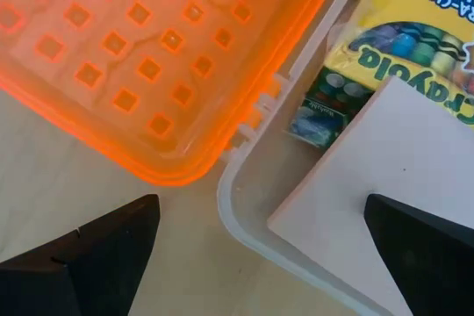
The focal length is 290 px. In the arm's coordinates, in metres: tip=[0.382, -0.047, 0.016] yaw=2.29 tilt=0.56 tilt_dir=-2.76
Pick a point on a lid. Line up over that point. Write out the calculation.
Lid: at (145, 73)
Spot straight below the gripper: (246, 210)
Gap right in the image ≈ -0.048 m
Gap up in the image ≈ 0.061 m
Image right, in the arm's axes = (cos(yaw), sin(yaw)) = (cos(2.29), sin(2.29)) = (-0.659, 0.752)
Image up, in the arm's axes = (-sin(yaw), cos(yaw)) = (-0.752, -0.659)
Move = gap right * image right + gap up * image up = -0.048 * (-0.659, 0.752) + 0.061 * (-0.752, -0.659) = (-0.014, -0.076) m
Target = tip + move = (0.382, -0.047) + (-0.014, -0.076) = (0.368, -0.123) m
Distance to move = sqrt((-0.014)^2 + (-0.076)^2) = 0.077 m
Lined up before the move (within 0.02 m)? 0.077 >= 0.02, so no
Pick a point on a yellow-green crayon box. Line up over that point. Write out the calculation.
Yellow-green crayon box: at (434, 42)
Spot straight below the gripper: (246, 210)
Gap right in the image ≈ 0.068 m
Gap up in the image ≈ 0.067 m
Image right, in the arm's axes = (cos(yaw), sin(yaw)) = (cos(2.29), sin(2.29)) = (-0.659, 0.752)
Image up, in the arm's axes = (-sin(yaw), cos(yaw)) = (-0.752, -0.659)
Move = gap right * image right + gap up * image up = 0.068 * (-0.659, 0.752) + 0.067 * (-0.752, -0.659) = (-0.095, 0.007) m
Target = tip + move = (0.382, -0.047) + (-0.095, 0.007) = (0.287, -0.040) m
Distance to move = sqrt((-0.095)^2 + 0.007^2) = 0.095 m
Lined up before the move (within 0.02 m)? 0.095 >= 0.02, so no
